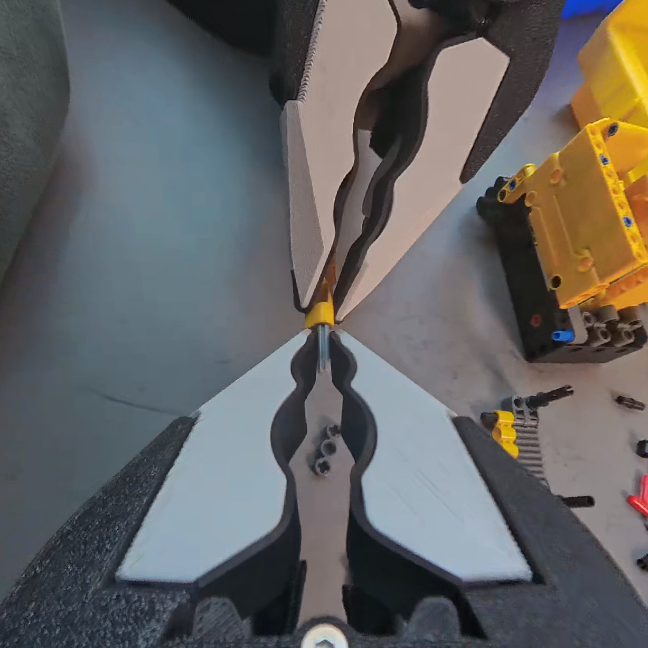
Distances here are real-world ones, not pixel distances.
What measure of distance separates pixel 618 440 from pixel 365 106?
215mm

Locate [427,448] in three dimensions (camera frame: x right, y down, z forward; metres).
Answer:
(0.021, 0.026, 0.084)

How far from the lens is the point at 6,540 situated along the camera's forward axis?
0.131m

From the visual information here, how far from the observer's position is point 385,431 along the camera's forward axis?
0.292 ft

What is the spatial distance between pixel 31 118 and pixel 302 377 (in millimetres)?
145

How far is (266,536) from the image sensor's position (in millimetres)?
65

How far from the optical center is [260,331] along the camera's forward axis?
19.0 centimetres

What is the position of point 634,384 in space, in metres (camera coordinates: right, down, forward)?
(0.184, 0.037, 0.247)

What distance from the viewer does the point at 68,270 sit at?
17.6 centimetres

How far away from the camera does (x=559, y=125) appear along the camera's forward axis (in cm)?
33.0

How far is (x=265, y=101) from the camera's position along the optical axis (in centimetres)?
24.9

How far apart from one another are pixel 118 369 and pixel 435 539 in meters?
0.141

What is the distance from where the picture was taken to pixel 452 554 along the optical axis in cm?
6.2

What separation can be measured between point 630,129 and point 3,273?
0.905 feet

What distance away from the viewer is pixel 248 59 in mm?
257

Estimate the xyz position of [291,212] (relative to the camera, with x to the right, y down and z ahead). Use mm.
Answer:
(-11, -36, 148)
